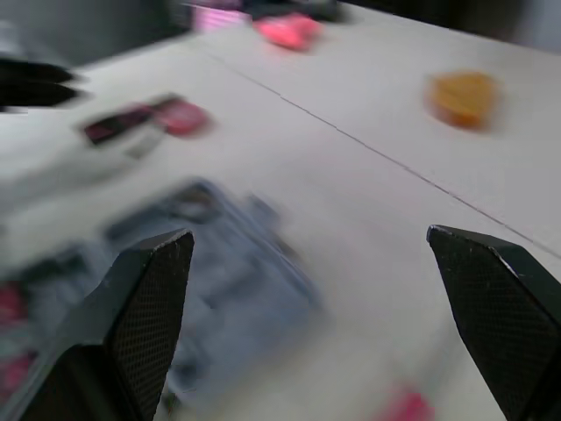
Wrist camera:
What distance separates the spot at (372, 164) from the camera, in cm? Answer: 38.5 cm
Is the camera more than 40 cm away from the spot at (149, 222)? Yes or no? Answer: no
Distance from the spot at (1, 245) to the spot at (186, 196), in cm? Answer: 19.4 cm
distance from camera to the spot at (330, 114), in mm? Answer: 469 mm
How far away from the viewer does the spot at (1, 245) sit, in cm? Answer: 34.5 cm
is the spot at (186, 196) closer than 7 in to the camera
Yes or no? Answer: no
